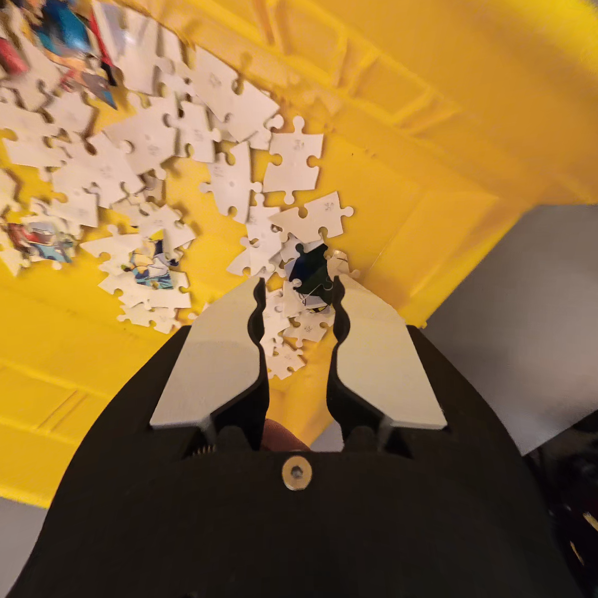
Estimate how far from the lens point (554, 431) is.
22.3 cm
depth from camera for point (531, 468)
110.6 cm
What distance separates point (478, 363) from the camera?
19.2 cm
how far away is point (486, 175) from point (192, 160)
13.3 cm
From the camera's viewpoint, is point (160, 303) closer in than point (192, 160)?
no
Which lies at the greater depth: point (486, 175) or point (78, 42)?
point (78, 42)
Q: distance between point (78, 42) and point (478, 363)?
29.3 cm
